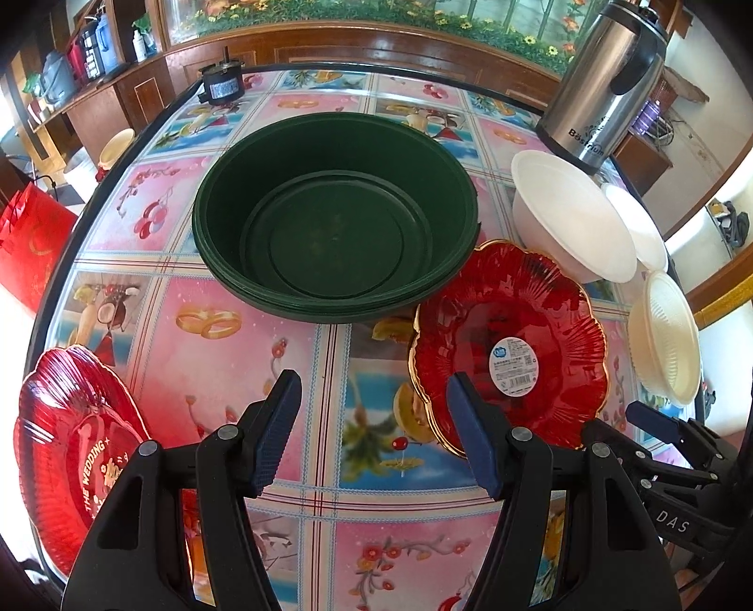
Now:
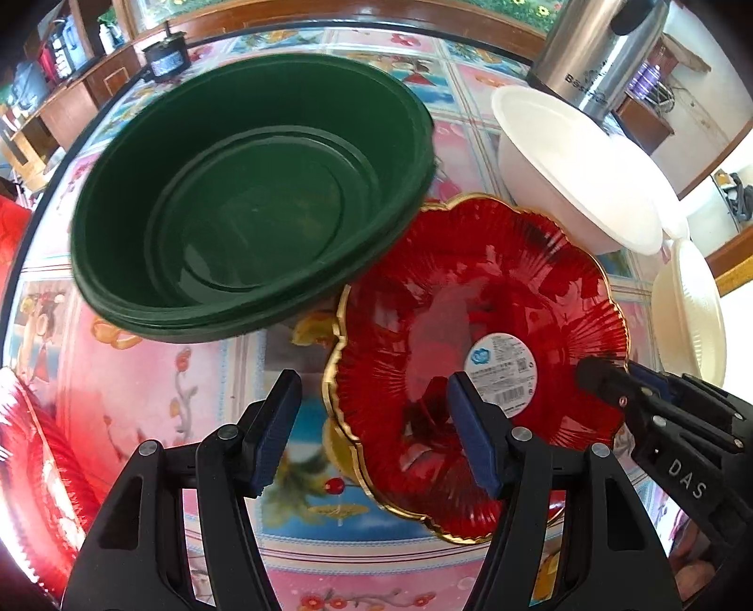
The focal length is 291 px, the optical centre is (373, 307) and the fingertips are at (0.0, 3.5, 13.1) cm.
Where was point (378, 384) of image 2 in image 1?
[439, 367]
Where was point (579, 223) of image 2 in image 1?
[569, 261]
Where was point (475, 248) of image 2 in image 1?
[497, 277]
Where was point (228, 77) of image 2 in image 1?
[311, 126]
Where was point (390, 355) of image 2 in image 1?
[443, 347]
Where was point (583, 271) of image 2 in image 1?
[572, 296]
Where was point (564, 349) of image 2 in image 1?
[557, 350]
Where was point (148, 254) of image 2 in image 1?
[243, 259]
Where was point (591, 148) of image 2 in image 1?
[584, 201]
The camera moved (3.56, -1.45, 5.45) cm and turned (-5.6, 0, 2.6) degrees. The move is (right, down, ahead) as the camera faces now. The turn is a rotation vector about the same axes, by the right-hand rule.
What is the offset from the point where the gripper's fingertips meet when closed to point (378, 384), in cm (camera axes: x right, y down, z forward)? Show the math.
Same point in image 1: (439, 367)
Lens distortion: small
With the camera's turn undone = (439, 367) rotated by (5.6, 0, -2.6) degrees = (440, 335)
Shift in x = 440 - 378 = 62 px
Pixels from centre = 440 - 373 = 67 px
Depth = (focal length · move right - pixels from centre · move ahead) / shift = (291 · 3.56 - 67 · 5.45) / 62 = (1035.96 - 365.15) / 62 = 670.81 / 62 = 10.8 cm
Right of the camera = (x - centre x) · depth / focal length = (378 - 373) · 10.8 / 291 = 0.2 cm
Down from the camera = (y - centre y) · depth / focal length = (384 - 307) · 10.8 / 291 = 2.9 cm
From the fingertips = (right, down, depth) - fingertips = (0.2, 2.9, 10.8) - (0.0, 3.5, 13.1) = (0.2, -0.6, -2.3) cm
Is that point where the fingertips would close? maybe
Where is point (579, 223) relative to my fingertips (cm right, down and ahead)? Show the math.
Same point in image 1: (569, 261)
Lens distortion: too large to triangulate
Estimated depth ≈ 11.5 cm
Right of the camera ≈ 10.4 cm
Down from the camera ≈ -4.2 cm
From the fingertips = (right, down, depth) - fingertips = (10.4, -4.2, 11.5) - (0.0, 3.5, 13.1) = (10.4, -7.7, -1.6) cm
Is that point where the fingertips would close? no
